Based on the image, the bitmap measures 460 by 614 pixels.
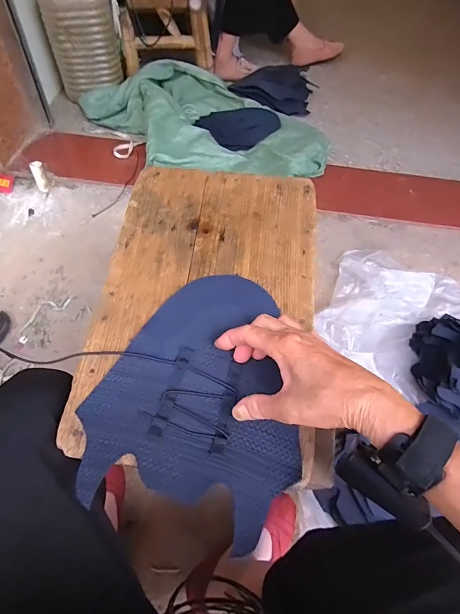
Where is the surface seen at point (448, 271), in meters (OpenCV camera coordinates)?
(0.545, -0.089, 0.931)

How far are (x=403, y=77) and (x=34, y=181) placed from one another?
140.2 cm

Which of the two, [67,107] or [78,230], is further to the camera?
[67,107]

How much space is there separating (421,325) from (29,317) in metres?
0.91

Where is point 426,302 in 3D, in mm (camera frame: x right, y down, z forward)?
(455, -11, 861)

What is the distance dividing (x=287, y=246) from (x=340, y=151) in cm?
86.1

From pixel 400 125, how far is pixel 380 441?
1.28m

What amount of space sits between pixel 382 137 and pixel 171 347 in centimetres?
115.1

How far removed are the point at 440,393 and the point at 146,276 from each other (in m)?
0.62

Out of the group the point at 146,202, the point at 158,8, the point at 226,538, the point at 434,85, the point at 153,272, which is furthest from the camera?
the point at 434,85

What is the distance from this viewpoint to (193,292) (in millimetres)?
413

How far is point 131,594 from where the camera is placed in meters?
0.42

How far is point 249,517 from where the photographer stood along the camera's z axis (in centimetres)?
31.0

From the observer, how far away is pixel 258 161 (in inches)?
41.46

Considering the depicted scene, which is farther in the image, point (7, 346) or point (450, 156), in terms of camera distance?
point (450, 156)

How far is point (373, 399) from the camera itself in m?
0.27

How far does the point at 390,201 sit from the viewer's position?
41.11 inches

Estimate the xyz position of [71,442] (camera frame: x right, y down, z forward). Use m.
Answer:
(-0.149, 0.128, 0.341)

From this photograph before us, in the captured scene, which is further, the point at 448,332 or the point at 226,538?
the point at 448,332

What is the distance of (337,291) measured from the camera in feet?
2.93

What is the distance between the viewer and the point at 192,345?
0.38m

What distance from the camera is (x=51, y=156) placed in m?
1.06

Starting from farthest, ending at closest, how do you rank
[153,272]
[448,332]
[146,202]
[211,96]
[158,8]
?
[211,96]
[158,8]
[448,332]
[146,202]
[153,272]
